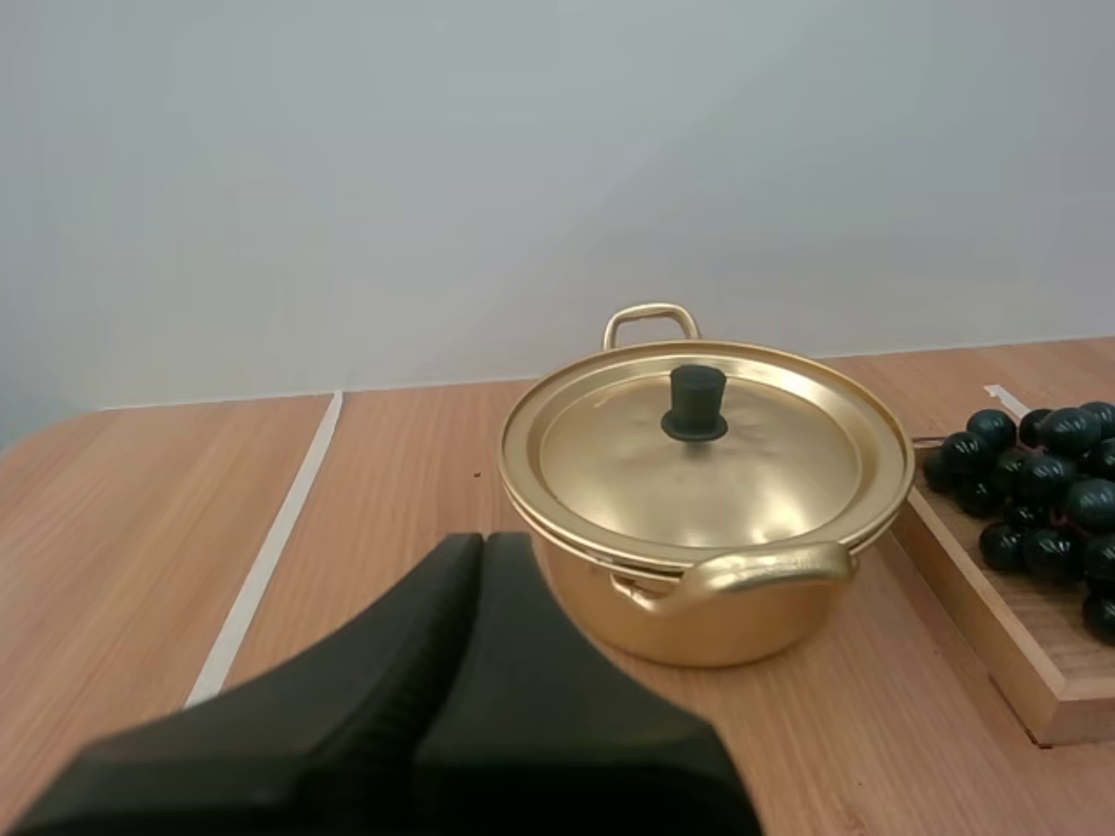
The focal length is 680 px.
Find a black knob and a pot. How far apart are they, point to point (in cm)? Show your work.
Black knob: at (694, 418), depth ~ 28.3 cm
Pot: at (706, 483), depth ~ 26.3 cm
Difference across the image ~ 2.5 cm
Depth difference = 28.3 - 26.3 = 2.0 cm
Straight-line distance = sqrt(difference across the image**2 + depth difference**2) = sqrt(2.5**2 + 2.0**2) = 3.2 cm
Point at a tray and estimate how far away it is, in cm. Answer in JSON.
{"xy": [1020, 622], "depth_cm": 25.7}
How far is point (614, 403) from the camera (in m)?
0.321
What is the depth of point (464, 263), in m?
0.458
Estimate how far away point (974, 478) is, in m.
0.325
